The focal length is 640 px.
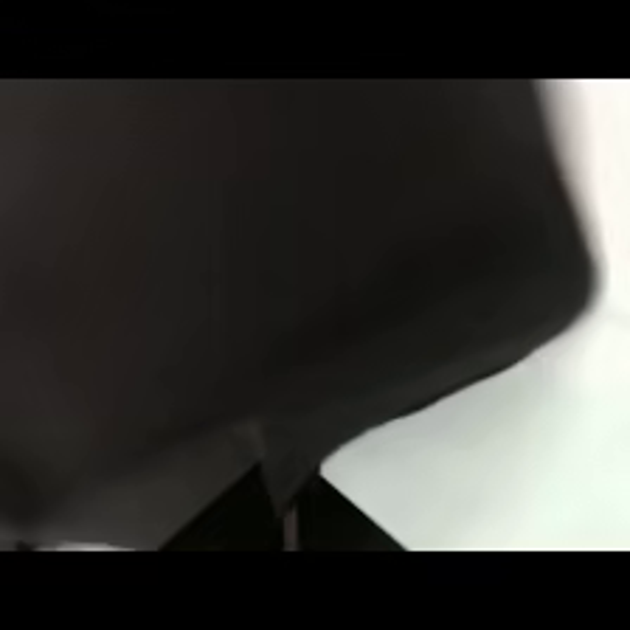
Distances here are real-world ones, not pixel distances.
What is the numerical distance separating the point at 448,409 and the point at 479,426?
0.013m

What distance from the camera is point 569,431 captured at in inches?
9.04

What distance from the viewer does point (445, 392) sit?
25.4 centimetres

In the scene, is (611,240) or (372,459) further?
(372,459)

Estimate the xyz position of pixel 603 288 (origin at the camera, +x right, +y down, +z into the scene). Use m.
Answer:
(0.109, -0.020, 0.213)

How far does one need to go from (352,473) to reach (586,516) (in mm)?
98

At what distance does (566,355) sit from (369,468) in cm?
10.1

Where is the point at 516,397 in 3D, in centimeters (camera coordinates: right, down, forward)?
(9.0, 1.8, 23.9)

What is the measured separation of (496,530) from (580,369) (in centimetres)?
7.8

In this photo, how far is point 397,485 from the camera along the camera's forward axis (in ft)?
0.932

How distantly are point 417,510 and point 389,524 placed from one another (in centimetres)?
1.7

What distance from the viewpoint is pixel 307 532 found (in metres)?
0.143

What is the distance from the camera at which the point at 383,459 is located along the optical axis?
11.15 inches

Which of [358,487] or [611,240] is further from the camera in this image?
[358,487]

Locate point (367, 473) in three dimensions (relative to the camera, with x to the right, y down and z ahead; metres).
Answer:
(0.042, 0.056, 0.291)

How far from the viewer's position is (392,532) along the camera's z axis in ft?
0.952

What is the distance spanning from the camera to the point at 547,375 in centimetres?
22.9

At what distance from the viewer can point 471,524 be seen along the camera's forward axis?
26.7 cm

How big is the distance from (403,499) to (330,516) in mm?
147

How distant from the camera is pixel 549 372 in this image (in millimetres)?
229
